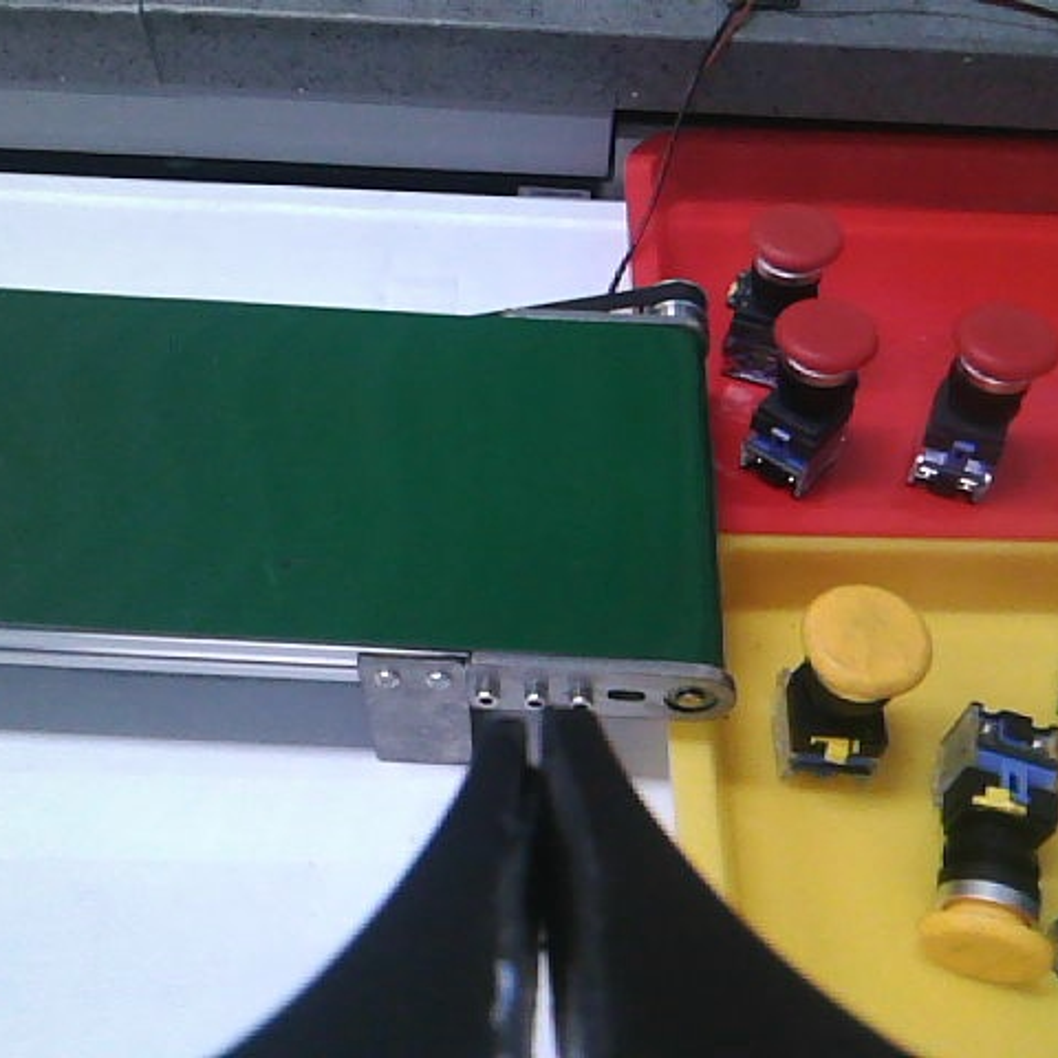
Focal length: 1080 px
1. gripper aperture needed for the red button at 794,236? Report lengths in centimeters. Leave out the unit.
4
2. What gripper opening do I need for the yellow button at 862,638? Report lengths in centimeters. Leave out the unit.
4
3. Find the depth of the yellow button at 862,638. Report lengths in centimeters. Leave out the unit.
32
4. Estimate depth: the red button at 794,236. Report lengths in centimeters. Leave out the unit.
44
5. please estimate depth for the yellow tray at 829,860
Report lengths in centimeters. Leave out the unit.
36
